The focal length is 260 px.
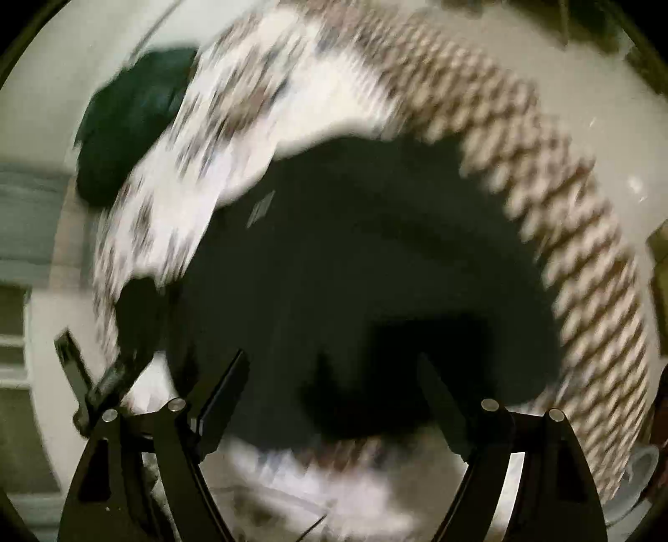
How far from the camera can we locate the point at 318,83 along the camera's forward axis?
1.099 ft

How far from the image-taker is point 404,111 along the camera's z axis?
0.260m

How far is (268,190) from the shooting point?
1.183 ft

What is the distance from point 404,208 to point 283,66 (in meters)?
0.429

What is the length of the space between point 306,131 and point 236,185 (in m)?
0.157

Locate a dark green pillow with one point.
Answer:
(125, 124)

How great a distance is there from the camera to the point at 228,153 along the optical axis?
43.5 centimetres

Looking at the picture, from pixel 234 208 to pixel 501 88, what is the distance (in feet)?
1.420

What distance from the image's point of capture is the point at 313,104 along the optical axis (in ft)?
1.095

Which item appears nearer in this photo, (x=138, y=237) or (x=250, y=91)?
(x=250, y=91)

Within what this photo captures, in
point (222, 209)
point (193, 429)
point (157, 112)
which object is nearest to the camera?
point (193, 429)

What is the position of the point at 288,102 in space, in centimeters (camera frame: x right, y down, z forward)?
(-8.2, -30.8, 36.5)

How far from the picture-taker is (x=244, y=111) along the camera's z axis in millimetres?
429

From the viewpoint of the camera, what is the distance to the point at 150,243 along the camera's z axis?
1.934 ft

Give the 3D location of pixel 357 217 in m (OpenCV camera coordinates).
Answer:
(0.022, -0.071, 0.279)

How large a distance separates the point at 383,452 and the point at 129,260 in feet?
3.052

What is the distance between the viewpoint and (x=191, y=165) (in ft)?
1.684

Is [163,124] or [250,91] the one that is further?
[163,124]
